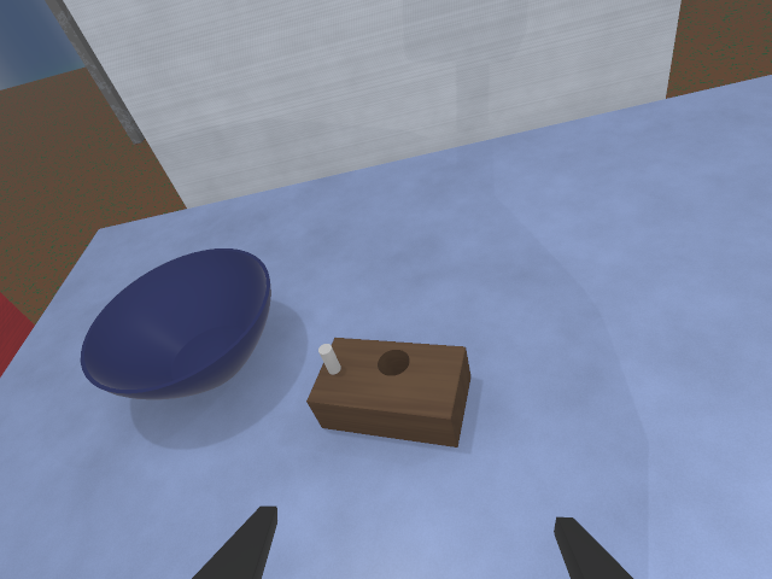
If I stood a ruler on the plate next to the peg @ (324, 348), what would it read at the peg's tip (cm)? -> ~1.9cm
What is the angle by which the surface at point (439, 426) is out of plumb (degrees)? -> ~0 deg
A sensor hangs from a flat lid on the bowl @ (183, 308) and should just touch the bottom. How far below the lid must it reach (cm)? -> ~4.8cm
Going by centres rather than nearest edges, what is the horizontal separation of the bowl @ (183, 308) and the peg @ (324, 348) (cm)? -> ~11.7cm
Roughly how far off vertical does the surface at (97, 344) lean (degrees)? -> ~20 deg
